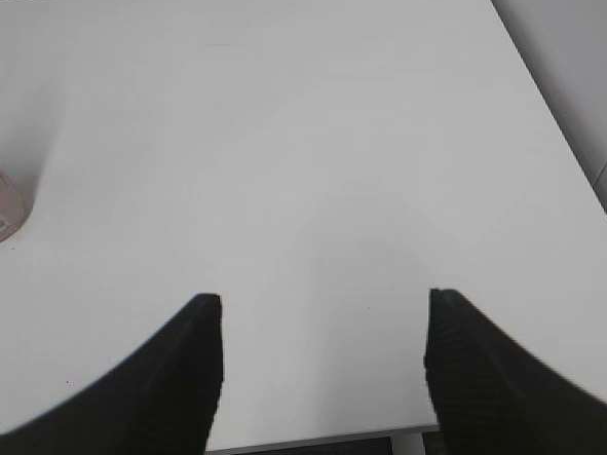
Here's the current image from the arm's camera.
**Question:** if the hand moves 25 in straight ahead, does it still fall short of the bottle
Reply YES or NO.
**Answer:** NO.

**Question:** Operator question: is the bottle to the gripper's left in this view? Reply YES or NO.
**Answer:** YES.

